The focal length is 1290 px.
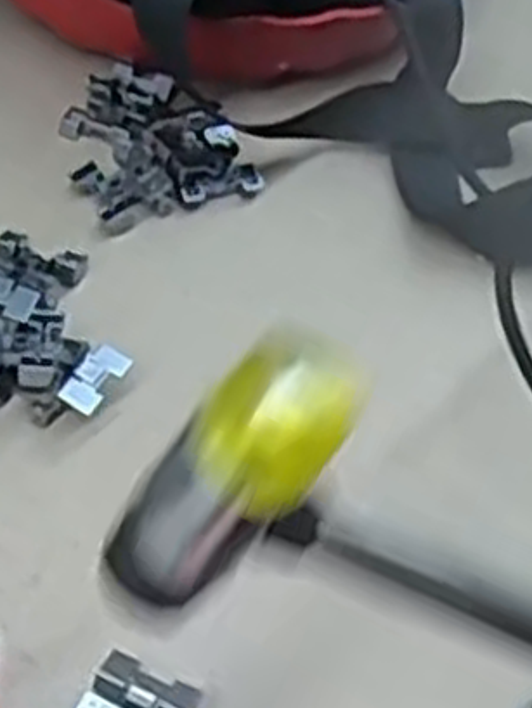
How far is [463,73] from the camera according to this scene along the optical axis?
2.232 ft

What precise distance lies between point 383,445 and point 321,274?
0.291 feet

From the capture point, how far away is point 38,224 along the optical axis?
0.473 metres

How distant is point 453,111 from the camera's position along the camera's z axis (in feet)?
1.696

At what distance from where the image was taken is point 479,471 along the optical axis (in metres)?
0.418

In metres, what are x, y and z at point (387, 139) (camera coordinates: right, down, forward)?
(0.048, -0.086, 0.516)

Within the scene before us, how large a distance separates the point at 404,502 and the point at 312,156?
6.68 inches

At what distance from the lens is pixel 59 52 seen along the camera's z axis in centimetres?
54.7

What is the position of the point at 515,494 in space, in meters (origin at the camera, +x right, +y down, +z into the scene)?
(0.078, 0.044, 0.416)

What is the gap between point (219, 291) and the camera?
0.456 meters

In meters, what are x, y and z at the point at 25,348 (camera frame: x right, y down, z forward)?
(-0.078, -0.002, 0.413)

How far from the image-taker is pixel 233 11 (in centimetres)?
48.2

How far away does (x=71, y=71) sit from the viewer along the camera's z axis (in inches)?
21.18

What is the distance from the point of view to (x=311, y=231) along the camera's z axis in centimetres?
48.7
